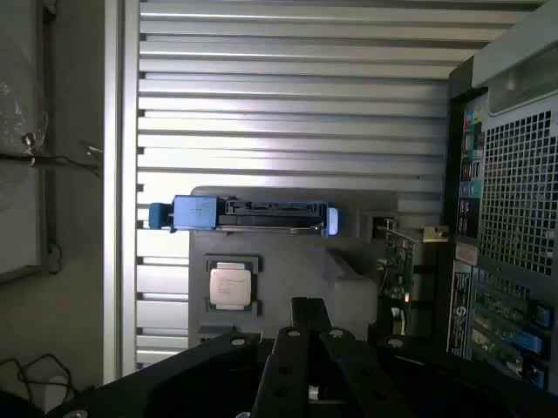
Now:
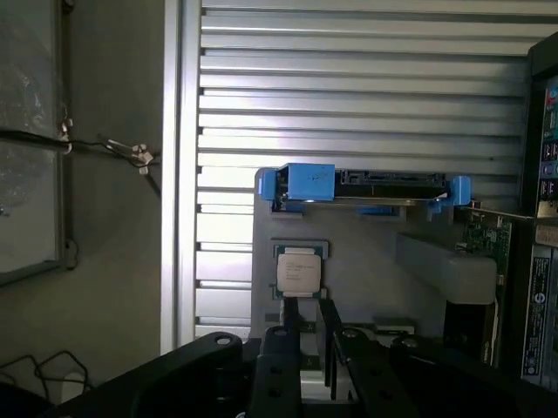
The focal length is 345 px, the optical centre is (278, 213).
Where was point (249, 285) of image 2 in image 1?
[187, 297]
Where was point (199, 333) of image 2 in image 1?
[140, 343]
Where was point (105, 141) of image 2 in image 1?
[86, 148]
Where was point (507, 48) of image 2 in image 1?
[432, 72]
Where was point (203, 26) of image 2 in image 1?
[141, 51]
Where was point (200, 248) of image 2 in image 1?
[142, 262]
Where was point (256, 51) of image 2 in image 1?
[193, 75]
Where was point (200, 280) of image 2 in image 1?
[143, 293]
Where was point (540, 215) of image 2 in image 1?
[426, 239]
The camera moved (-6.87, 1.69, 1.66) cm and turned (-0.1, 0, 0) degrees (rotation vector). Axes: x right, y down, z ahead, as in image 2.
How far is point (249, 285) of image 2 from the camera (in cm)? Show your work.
Match in image 1: (187, 297)
Lens distortion: small
Corrected for the turn = (187, 297) rotated by (0.1, 0, 0) degrees = (187, 296)
Disparity in x = 187 - 249 = -62 px
Pixels from centre = 187 - 278 = -91 px
Depth = (focal length * move right - pixels from centre * move ahead) / disparity = (345 * (-6.87) - (-91) * 1.66) / (-62) = (-2370.15 - (-151.06)) / (-62) = -2219.09 / (-62) = 35.8 cm
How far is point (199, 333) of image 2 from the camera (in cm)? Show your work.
Match in image 1: (140, 343)
Lens distortion: small
Corrected for the turn = (140, 343) rotated by (0.1, 0, 0) degrees = (140, 342)
Disparity in x = 140 - 199 = -59 px
Pixels from centre = 140 - 278 = -138 px
Depth = (focal length * move right - pixels from centre * move ahead) / disparity = (345 * (-6.87) - (-138) * 1.66) / (-59) = (-2370.15 - (-229.08)) / (-59) = -2141.07 / (-59) = 36.3 cm
